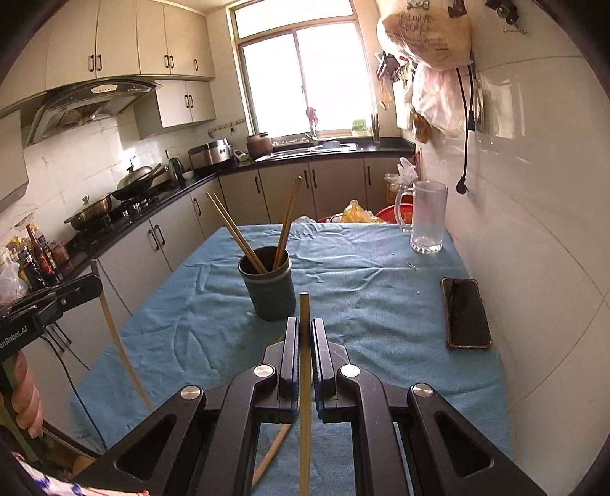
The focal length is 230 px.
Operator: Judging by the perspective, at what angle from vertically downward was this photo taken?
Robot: 60 degrees.
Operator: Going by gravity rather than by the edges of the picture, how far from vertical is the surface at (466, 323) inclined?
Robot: 86 degrees.
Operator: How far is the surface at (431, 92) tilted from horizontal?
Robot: 85 degrees.
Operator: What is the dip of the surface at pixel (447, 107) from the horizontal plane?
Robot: 77 degrees.
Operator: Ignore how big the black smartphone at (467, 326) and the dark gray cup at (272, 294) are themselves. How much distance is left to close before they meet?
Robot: 248 millimeters.
